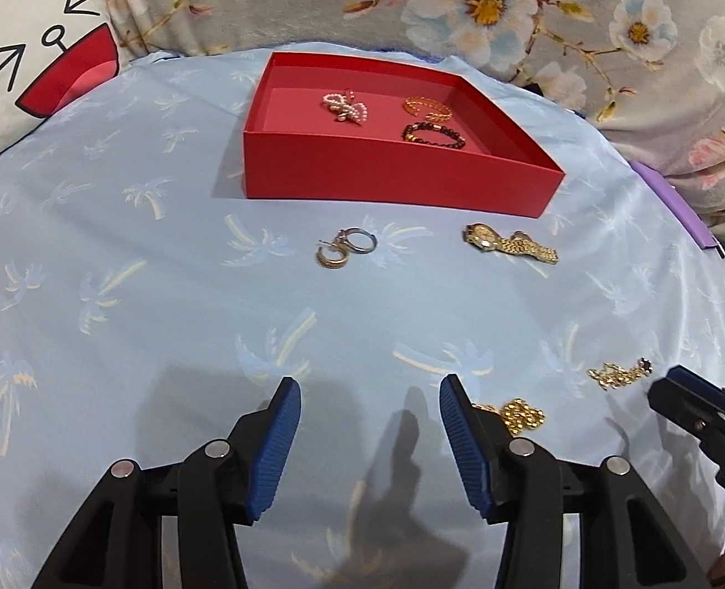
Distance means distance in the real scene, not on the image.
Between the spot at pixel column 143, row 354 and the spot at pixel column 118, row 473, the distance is 3.3 in.
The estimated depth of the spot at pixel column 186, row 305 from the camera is 6.0 in.
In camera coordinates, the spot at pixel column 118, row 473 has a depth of 2.4 in.
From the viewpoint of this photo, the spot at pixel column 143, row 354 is 5.2 in away.
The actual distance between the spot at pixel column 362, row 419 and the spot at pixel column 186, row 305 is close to 3.9 in.
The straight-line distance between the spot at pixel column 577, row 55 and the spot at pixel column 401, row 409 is 26.3 in.
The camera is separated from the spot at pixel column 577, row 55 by 16.2 in.
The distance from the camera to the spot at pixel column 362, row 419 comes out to 5.3 in.
